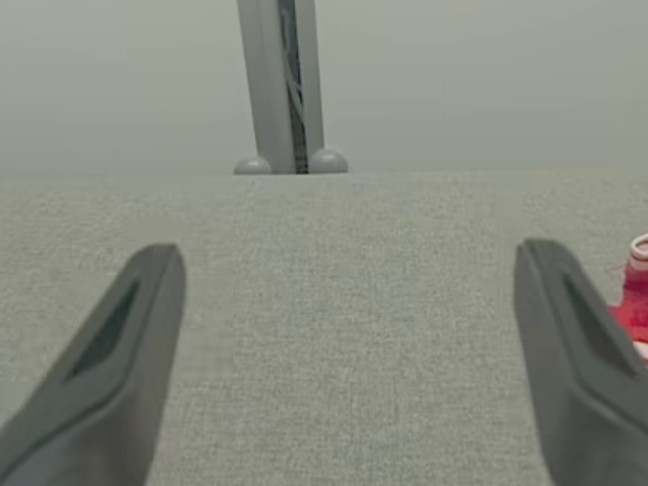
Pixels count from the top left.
Q: Which is nearer to the camera, would you say: the surface at [432, 455] or the surface at [239, 29]?
a) the surface at [432, 455] b) the surface at [239, 29]
A: a
Q: Which is nearer to the camera, would you say: the surface at [240, 217] or the surface at [184, 87]?
a) the surface at [240, 217] b) the surface at [184, 87]
A: a
Q: Which is nearer to the camera, would you say: the surface at [19, 128] or the surface at [492, 403]?
a) the surface at [19, 128] b) the surface at [492, 403]
A: b
Q: How far away from the viewer does the surface at [155, 370] sit?
a) 6 cm b) 9 cm
A: b
Q: How far is the surface at [184, 87] to the surface at [239, 29]?
a) 8 cm b) 4 cm c) 17 cm
A: a
Q: need distance the surface at [492, 403] to the surface at [19, 128]
a) 483 cm b) 245 cm c) 63 cm d) 124 cm
A: c
